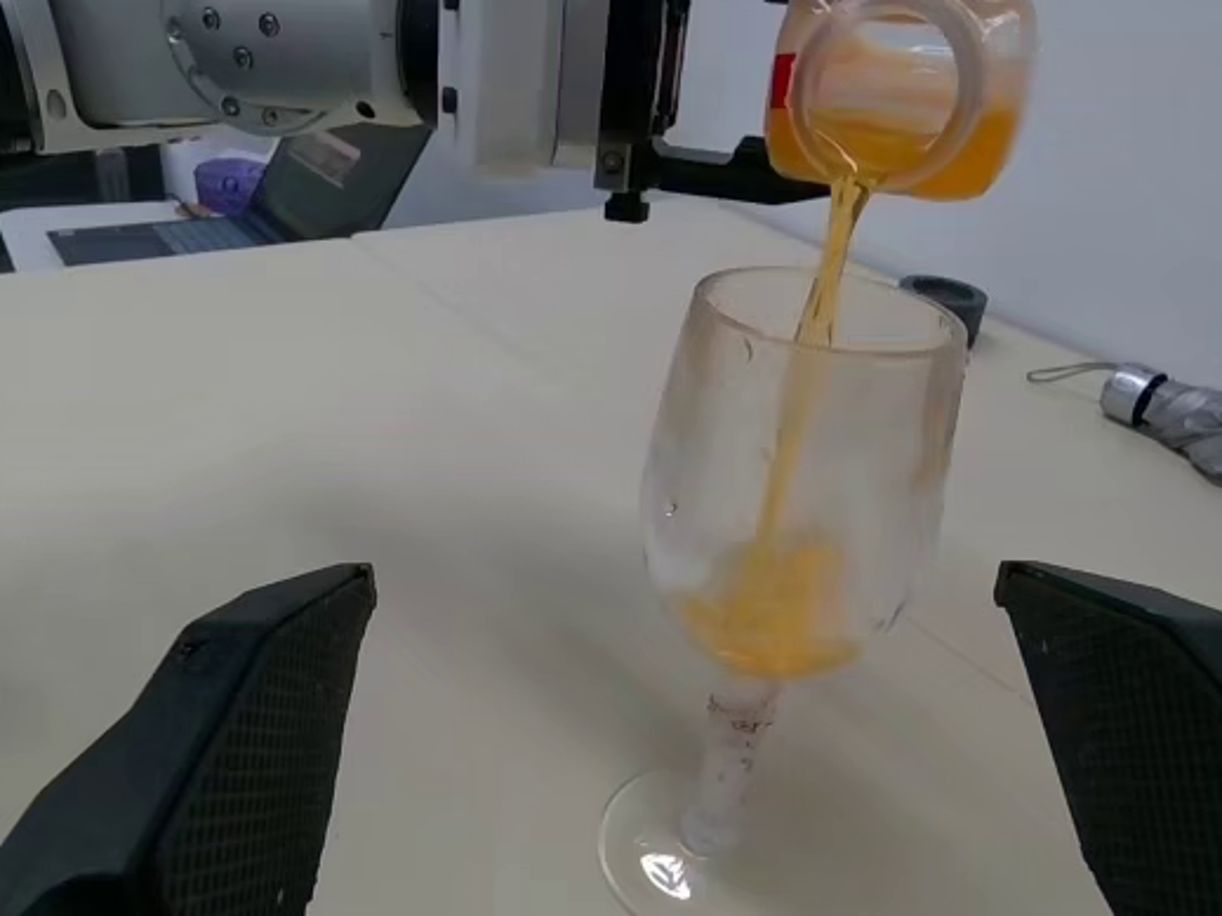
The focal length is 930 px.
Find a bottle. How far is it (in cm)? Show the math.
Location: (900, 74)
Edges: (775, 67), (1025, 103)
Size in the image = √((1025 − 775)² + (103 − 67)²) = 253 px
Actual size ≈ 5.8 cm
Depth = focal length × actual size / size in the image = 930 × 5.8 / 253 = 21.3 cm
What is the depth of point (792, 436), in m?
0.197
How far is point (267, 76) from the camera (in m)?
0.254
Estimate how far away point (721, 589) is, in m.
0.219
